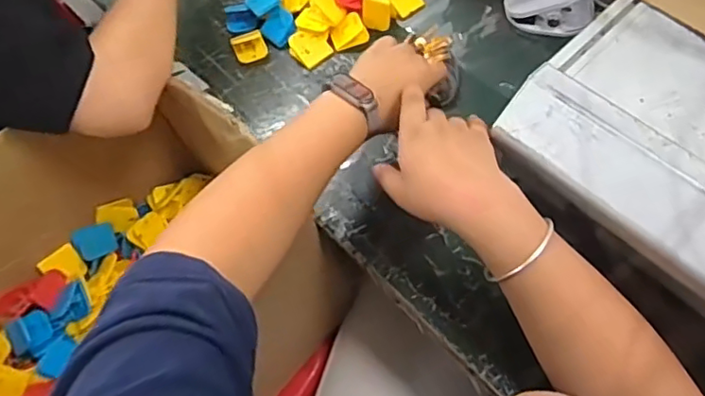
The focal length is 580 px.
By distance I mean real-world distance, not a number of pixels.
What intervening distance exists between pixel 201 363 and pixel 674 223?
0.314 meters

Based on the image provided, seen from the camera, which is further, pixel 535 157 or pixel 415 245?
pixel 415 245

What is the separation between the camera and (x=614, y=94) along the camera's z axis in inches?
16.97

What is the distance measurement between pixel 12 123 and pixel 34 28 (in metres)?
0.090

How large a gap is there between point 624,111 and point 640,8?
0.409 feet

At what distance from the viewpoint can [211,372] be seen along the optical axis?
1.074 ft

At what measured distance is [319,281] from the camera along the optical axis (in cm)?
65.1

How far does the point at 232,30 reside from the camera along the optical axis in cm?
73.5

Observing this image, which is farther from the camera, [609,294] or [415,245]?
[415,245]

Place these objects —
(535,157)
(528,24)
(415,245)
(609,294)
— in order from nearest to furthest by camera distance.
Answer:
(609,294) → (535,157) → (415,245) → (528,24)

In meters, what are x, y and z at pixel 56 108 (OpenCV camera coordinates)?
(-0.271, -0.089, 0.599)

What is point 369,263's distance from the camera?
0.553m

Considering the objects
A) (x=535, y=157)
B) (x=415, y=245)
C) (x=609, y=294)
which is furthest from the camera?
(x=415, y=245)

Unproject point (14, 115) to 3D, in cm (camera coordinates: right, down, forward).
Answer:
(-30.2, -8.0, 59.3)

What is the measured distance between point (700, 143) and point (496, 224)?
16.8 centimetres

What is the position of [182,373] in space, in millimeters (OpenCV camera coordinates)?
(-77, 82, 312)

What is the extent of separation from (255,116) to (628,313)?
440 millimetres

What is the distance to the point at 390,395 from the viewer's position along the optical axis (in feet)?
2.144

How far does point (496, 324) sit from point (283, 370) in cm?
25.3

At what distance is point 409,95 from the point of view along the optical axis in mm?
480

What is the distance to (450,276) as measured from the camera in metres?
0.537

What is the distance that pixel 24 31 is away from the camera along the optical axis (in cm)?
56.9
